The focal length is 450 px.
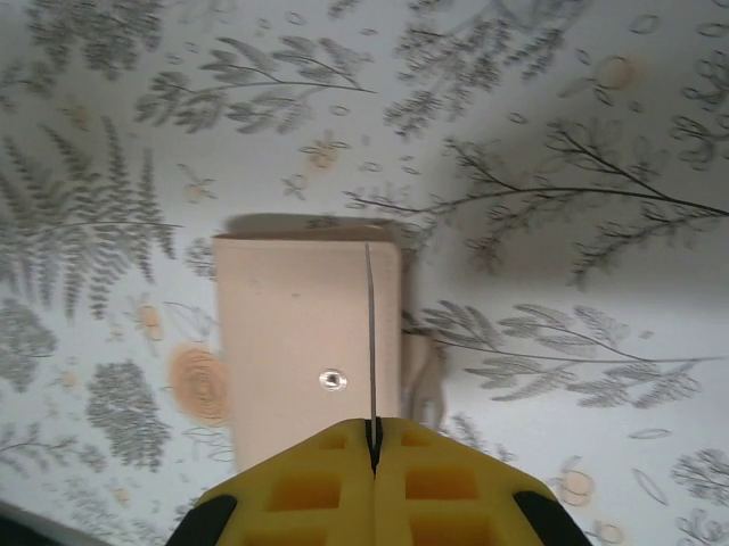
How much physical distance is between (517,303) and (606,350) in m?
0.031

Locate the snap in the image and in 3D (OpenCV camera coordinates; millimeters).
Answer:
[332,379], at (-13, 39, 163)

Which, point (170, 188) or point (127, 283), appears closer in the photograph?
point (170, 188)

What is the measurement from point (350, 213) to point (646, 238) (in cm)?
9.6

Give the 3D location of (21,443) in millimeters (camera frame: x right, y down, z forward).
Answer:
(-217, 107, 276)

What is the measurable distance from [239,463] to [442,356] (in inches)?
4.16

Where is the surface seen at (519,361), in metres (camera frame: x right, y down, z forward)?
(0.052, 0.030, 0.152)

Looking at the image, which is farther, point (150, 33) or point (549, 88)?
point (150, 33)

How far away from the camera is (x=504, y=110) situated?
139 mm

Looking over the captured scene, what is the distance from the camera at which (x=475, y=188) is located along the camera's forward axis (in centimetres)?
14.7

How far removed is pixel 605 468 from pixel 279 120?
0.555ft

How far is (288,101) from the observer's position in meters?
0.166

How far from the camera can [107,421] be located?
0.788 ft

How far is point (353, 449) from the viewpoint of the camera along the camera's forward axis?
7.6cm

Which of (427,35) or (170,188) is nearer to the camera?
(427,35)

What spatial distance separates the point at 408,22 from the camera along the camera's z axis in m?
0.145

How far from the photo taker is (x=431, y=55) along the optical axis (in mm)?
144

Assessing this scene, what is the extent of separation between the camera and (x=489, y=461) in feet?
0.233
